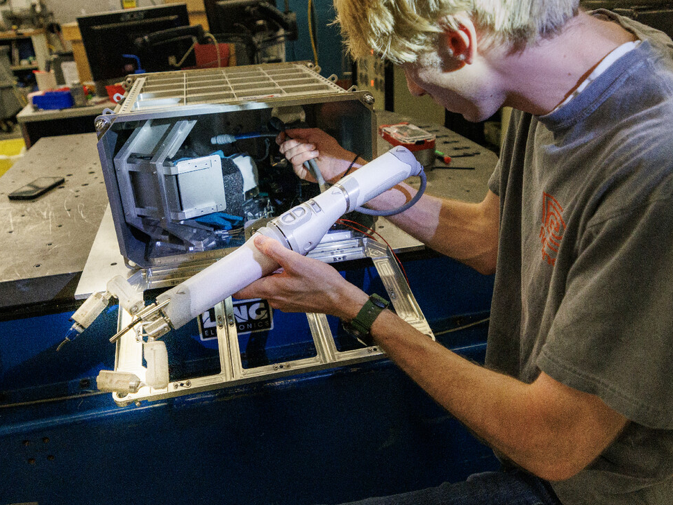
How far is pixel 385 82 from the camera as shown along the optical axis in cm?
266

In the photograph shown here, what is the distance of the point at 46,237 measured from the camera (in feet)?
3.72

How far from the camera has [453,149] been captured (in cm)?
161

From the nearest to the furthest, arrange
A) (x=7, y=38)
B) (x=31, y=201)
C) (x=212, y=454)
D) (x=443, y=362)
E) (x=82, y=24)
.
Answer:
(x=443, y=362) < (x=212, y=454) < (x=31, y=201) < (x=82, y=24) < (x=7, y=38)

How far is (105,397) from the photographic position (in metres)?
0.98

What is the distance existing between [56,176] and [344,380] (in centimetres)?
109

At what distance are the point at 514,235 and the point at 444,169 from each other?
1.92ft

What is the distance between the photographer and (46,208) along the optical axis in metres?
1.28

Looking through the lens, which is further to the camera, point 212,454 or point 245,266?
point 212,454

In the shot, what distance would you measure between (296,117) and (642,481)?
0.89 metres

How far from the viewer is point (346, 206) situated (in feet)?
2.78

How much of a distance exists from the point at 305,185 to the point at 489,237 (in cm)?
43

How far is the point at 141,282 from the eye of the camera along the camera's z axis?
925 millimetres

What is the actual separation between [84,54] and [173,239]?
2437mm

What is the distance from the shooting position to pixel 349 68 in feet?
9.37

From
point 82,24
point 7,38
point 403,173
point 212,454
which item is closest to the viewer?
point 403,173

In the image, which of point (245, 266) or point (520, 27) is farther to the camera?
point (245, 266)

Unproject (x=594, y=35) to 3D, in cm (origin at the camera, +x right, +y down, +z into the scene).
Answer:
(33, -28, 62)

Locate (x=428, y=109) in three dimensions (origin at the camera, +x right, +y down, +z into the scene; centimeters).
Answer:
(50, -78, 268)

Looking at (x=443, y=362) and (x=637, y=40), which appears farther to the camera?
(x=443, y=362)

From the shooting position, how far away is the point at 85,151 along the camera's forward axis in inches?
69.0

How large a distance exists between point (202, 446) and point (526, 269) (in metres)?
0.75

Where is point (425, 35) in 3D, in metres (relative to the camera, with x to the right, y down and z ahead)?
(0.11, -0.27, 0.61)
